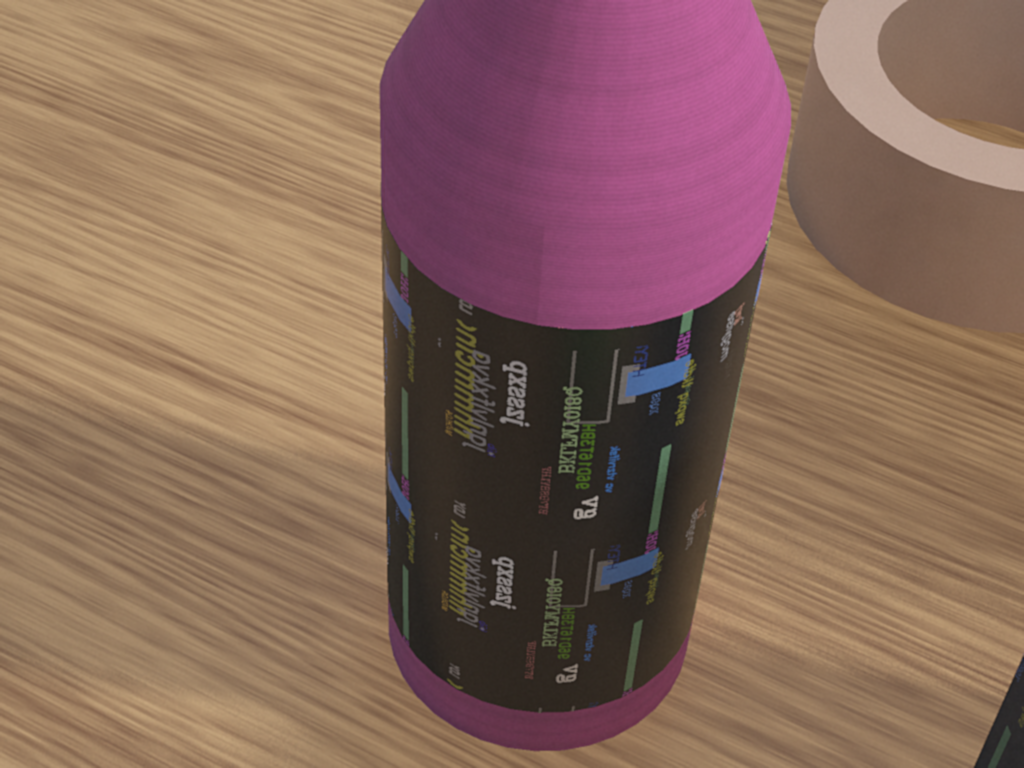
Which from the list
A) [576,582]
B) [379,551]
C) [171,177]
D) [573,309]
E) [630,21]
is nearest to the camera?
[630,21]

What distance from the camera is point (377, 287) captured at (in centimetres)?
46.5

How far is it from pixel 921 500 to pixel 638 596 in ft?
0.376

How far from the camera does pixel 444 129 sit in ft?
0.871

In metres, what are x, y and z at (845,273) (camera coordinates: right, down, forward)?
(0.092, -0.030, 0.475)

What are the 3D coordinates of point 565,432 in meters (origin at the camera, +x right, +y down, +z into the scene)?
(0.009, 0.008, 0.295)

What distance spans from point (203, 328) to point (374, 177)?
0.076 metres

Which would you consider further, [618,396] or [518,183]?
[618,396]

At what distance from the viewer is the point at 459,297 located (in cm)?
28.1

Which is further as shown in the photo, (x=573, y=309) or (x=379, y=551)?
(x=379, y=551)

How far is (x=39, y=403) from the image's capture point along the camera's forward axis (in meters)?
0.431

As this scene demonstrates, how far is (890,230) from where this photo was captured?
1.492 ft

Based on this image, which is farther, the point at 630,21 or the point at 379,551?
the point at 379,551

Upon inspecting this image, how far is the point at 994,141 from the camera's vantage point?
0.520 metres

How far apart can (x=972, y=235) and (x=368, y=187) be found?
16.8 cm

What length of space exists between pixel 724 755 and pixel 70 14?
1.055 feet

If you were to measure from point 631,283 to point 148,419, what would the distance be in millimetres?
193

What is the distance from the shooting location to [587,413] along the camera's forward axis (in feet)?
0.956

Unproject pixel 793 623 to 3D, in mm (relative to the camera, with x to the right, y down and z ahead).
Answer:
(64, 55, 394)

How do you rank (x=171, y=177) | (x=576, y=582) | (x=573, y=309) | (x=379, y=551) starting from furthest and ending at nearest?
(x=171, y=177) > (x=379, y=551) > (x=576, y=582) > (x=573, y=309)

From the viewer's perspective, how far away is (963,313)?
0.460 m

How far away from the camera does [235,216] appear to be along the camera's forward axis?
482 millimetres

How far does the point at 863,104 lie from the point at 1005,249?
5.2 centimetres
